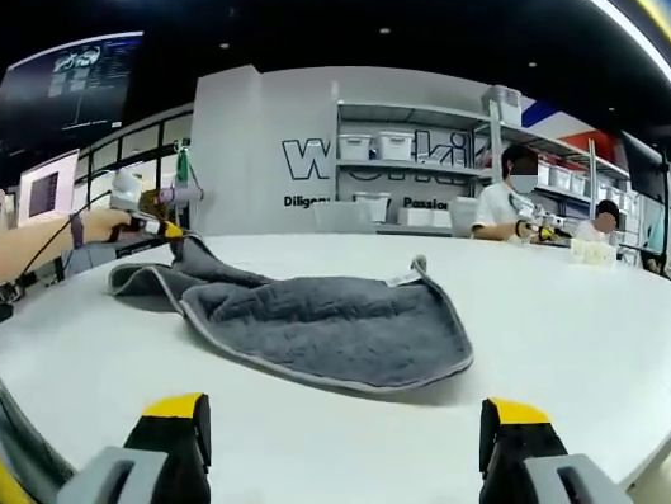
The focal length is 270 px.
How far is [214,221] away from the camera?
10.589 feet

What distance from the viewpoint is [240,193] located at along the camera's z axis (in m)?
3.22

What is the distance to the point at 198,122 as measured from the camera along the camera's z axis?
3025 mm

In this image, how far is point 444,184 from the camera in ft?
10.83

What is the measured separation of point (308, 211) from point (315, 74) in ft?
6.26

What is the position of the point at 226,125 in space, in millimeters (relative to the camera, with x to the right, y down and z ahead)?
(-1456, -1709, 3061)

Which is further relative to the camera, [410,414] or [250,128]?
[250,128]

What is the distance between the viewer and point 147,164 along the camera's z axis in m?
3.24

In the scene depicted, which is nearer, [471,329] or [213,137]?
[471,329]

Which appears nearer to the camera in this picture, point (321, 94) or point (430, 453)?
point (430, 453)

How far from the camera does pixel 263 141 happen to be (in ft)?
10.29

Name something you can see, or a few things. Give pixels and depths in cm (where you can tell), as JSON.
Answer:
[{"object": "long white counter", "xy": [598, 353]}, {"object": "grey towel", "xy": [320, 321], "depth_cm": 28.7}, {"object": "wall", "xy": [245, 135], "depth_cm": 310.6}, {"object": "small white label", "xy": [406, 277]}]

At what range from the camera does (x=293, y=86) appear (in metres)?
3.03

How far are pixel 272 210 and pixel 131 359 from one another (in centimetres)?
322.3

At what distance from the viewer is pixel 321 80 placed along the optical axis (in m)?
3.02

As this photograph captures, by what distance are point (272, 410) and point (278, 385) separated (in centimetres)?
2.9

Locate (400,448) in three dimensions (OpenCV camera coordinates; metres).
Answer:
(0.035, 0.108, 0.114)

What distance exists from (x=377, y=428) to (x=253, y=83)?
3904mm
